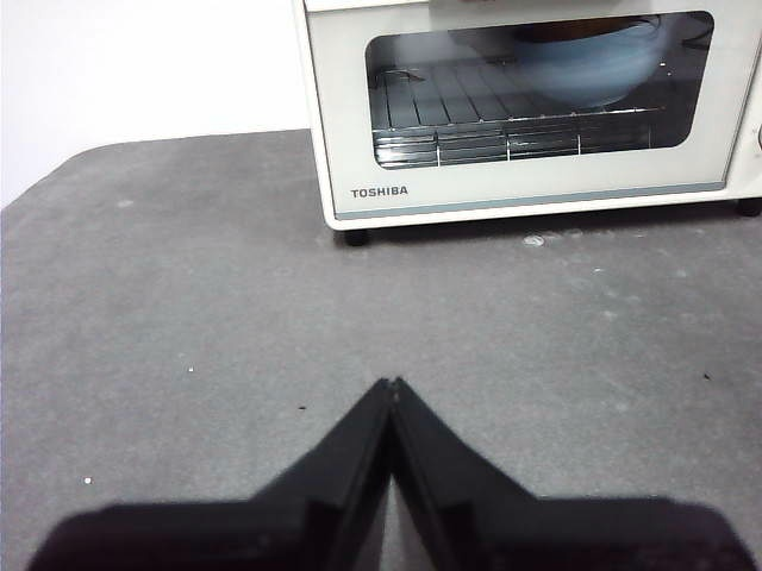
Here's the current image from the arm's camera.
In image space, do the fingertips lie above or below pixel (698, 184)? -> below
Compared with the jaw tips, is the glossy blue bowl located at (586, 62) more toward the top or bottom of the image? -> top
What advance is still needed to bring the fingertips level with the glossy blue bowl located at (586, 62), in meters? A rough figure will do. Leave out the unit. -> 0.27
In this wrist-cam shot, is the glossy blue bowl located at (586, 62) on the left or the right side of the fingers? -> right
